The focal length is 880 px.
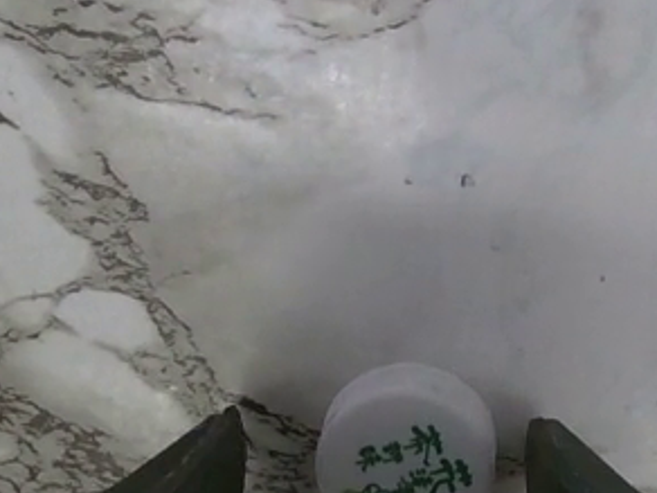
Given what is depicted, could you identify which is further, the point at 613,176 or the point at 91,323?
the point at 91,323

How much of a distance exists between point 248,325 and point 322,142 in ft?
0.111

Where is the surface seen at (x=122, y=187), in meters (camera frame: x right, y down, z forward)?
(-0.034, -0.009, 0.152)

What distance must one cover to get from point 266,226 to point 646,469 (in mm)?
77

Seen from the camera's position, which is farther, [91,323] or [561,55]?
[91,323]

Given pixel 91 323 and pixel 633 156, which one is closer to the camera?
pixel 633 156

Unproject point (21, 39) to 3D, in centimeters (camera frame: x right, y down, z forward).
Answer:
(-4.9, -3.3, 15.0)

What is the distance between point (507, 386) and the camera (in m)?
0.147

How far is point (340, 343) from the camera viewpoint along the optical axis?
15.1 centimetres

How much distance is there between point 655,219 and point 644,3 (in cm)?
3.3

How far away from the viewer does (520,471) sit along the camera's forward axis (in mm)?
150

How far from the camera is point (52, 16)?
149mm

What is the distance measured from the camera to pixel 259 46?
0.471 feet

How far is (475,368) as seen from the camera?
0.484 ft

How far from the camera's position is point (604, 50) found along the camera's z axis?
13.4 centimetres

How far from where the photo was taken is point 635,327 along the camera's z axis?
14.1 centimetres

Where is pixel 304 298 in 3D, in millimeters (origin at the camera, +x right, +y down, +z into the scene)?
(-4, 9, 150)

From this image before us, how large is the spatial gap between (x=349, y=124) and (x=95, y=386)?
0.065m

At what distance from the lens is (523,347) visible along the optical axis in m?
0.145

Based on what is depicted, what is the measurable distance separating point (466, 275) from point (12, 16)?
8.4 centimetres
